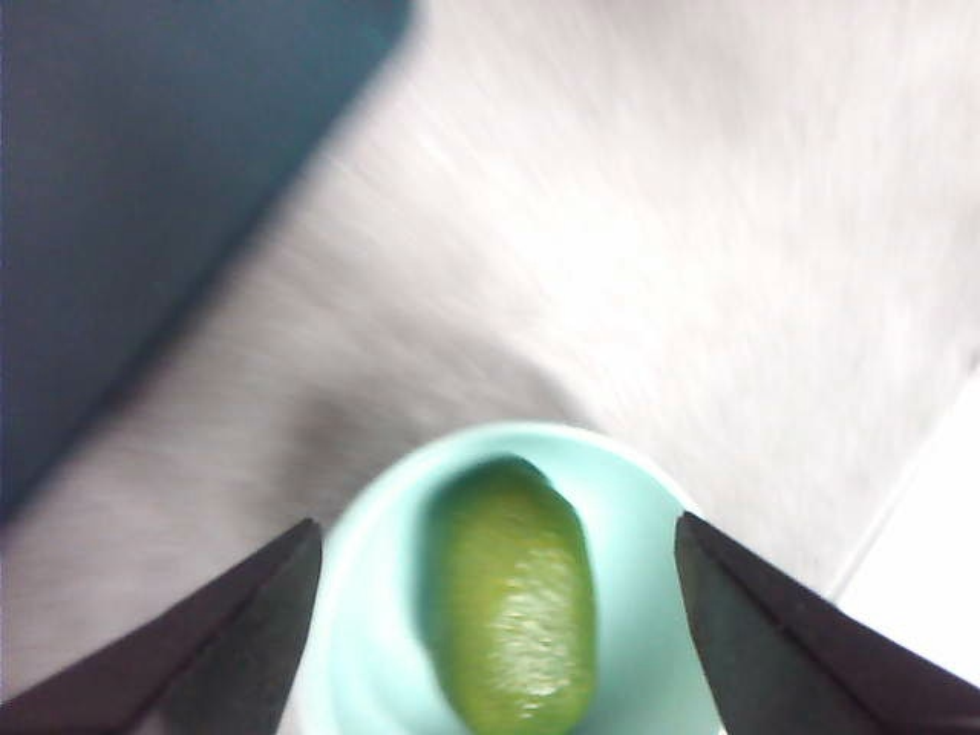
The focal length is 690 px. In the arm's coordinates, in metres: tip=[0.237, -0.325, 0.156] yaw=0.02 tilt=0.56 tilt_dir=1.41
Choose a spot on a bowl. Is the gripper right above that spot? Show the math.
Bowl: pixel (386, 688)
Going straight down, the gripper lands at: (472, 521)
Offset right in the picture ~ -0.026 m
Offset up in the picture ~ -0.054 m
Picture right, in the arm's axes = (cos(yaw), sin(yaw)) = (cos(0.02), sin(0.02)) = (1.000, 0.020)
Picture up, in the arm's axes = (-sin(yaw), cos(yaw)) = (-0.020, 1.000)
Move = offset right * picture right + offset up * picture up = -0.026 * (1.000, 0.020) + (-0.054) * (-0.020, 1.000) = (-0.025, -0.055) m
New position = tip + move = (0.237, -0.325) + (-0.025, -0.055) = (0.212, -0.380) m
Distance to move = sqrt((-0.025)**2 + (-0.055)**2) = 0.060 m
Lined up (within 0.02 m)? 0.060 >= 0.02, so no
